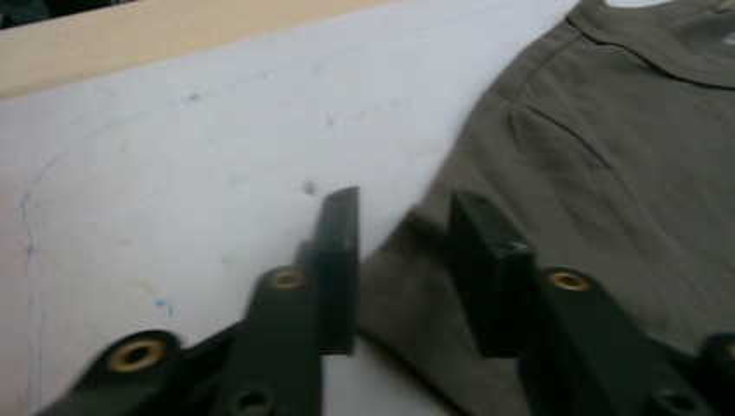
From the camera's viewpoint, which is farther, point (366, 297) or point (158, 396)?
point (366, 297)

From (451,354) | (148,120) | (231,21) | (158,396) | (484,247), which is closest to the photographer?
(158,396)

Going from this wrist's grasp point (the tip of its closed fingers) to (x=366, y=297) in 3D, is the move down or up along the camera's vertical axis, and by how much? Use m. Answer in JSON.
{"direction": "down", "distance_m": 0.020}

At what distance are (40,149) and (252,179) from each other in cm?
8.5

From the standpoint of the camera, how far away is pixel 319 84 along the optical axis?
0.164 m

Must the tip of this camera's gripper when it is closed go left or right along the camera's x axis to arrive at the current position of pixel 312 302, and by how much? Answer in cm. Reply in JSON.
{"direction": "left", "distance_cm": 1.9}

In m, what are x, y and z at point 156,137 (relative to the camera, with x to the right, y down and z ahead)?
(-0.083, -0.028, 0.148)

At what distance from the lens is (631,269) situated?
12.2 centimetres

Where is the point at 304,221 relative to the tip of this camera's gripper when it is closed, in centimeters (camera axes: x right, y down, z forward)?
(-3.2, -0.3, 1.6)

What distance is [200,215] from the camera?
130 mm

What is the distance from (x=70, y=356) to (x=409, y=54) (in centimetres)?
16.9

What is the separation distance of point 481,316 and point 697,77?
171 millimetres

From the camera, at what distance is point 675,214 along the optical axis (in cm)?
13.2

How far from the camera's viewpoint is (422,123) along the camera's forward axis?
6.01 inches

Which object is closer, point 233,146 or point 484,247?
point 484,247

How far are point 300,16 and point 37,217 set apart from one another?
160 millimetres

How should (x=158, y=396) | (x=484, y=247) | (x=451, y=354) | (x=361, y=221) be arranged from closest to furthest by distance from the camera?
(x=158, y=396), (x=484, y=247), (x=451, y=354), (x=361, y=221)

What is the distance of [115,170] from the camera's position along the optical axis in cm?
14.0

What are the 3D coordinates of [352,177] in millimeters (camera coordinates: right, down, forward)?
(-6, -12, 139)

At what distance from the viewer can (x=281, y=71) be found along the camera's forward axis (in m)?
0.168

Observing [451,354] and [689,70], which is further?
[689,70]

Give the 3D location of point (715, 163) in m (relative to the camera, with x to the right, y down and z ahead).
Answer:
(0.133, -0.017, 0.143)

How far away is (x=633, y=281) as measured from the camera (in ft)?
0.392

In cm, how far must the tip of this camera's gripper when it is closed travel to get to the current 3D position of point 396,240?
1.3

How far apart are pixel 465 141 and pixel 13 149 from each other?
0.175 m

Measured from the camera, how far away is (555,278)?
0.070 meters

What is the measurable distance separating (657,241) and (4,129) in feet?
0.814
